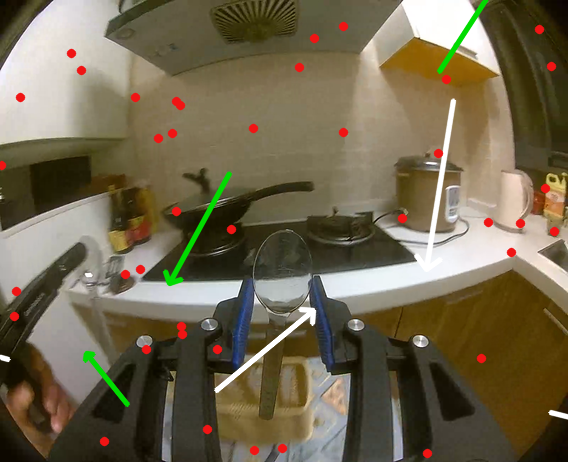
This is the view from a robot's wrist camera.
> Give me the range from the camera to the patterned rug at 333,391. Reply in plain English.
11 inches, roughly.
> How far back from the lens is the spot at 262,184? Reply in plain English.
About 36 inches from the camera.
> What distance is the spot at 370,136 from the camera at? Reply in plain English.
Depth: 33 inches.
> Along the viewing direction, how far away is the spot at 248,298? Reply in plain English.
Approximately 4 inches.
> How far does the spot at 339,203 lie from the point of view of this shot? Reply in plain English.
Around 36 inches.
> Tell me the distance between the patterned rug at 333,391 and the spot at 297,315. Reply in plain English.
Somewhere around 6 inches.
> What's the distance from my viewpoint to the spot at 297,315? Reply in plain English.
Its depth is about 16 inches.
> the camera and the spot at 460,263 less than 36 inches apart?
yep
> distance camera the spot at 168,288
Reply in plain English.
18 inches.
